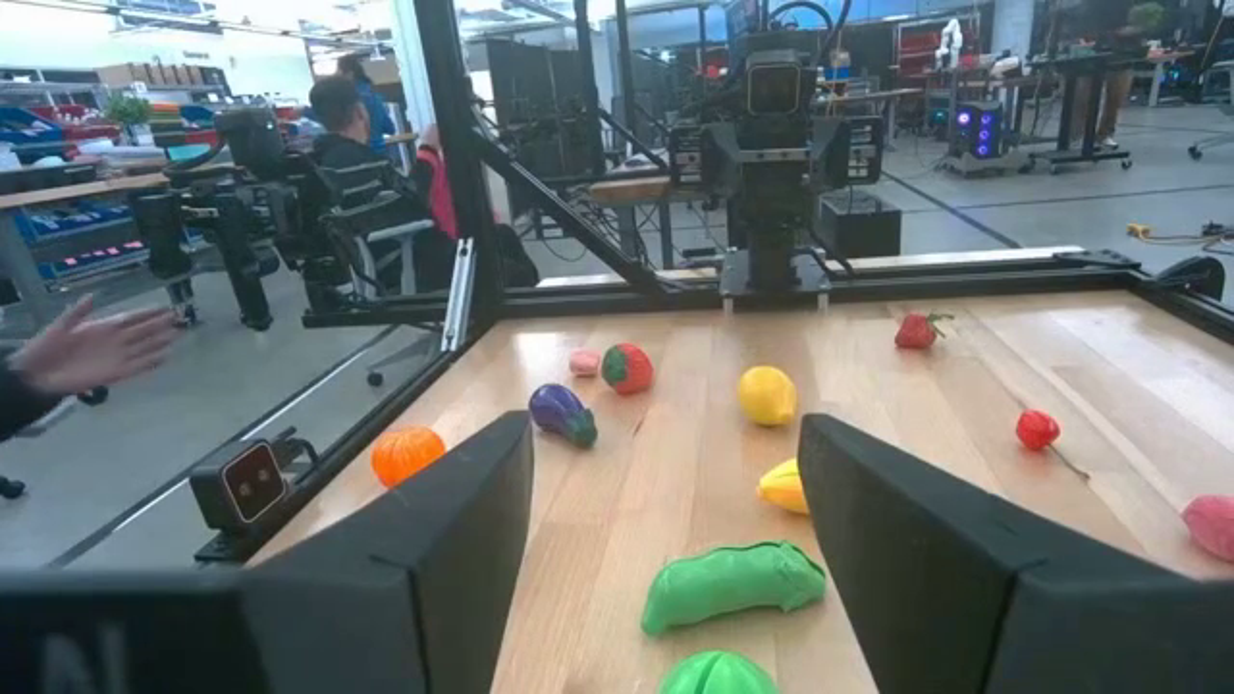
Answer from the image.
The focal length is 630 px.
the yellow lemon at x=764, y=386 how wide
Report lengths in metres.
0.041 metres, roughly.
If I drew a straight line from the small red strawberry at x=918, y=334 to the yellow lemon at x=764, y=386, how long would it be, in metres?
I get 0.205 metres.
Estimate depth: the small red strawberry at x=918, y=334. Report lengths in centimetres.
Maybe 57.8 centimetres.
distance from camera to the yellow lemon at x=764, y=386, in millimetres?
Estimated at 470 millimetres.
